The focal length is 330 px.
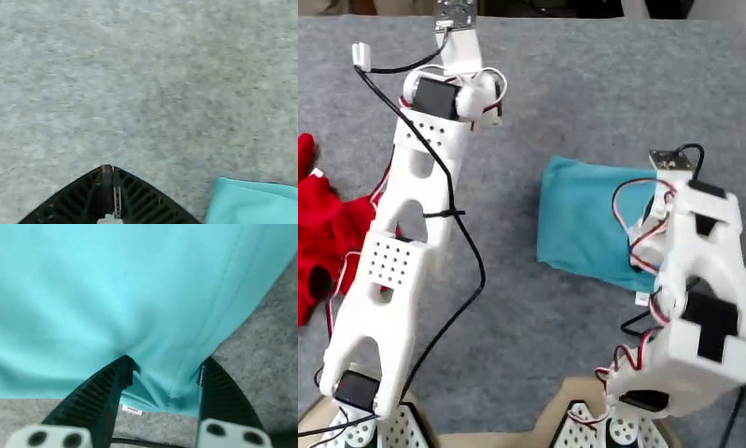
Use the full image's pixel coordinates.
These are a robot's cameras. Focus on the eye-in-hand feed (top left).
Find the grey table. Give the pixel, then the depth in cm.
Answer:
[120, 38], 24.9 cm

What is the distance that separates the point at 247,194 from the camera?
237mm

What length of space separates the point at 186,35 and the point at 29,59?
120 mm

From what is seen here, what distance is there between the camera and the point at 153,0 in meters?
0.26

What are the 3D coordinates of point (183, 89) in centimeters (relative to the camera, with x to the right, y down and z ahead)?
(2.6, -1.7, 25.2)

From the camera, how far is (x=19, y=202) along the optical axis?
22.1 centimetres

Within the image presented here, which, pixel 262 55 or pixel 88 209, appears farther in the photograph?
pixel 262 55

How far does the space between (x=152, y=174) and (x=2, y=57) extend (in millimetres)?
138

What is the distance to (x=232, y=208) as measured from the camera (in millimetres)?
231

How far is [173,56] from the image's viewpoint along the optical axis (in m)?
0.25

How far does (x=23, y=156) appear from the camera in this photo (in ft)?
0.74

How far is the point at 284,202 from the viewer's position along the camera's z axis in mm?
240

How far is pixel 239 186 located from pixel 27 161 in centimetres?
15.2

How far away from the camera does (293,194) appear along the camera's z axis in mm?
243

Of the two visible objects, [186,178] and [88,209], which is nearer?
[88,209]

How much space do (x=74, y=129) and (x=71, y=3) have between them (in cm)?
9.5

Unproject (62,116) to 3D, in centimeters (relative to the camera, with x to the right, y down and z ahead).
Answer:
(-6.3, 0.3, 23.4)

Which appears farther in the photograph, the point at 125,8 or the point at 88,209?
the point at 125,8
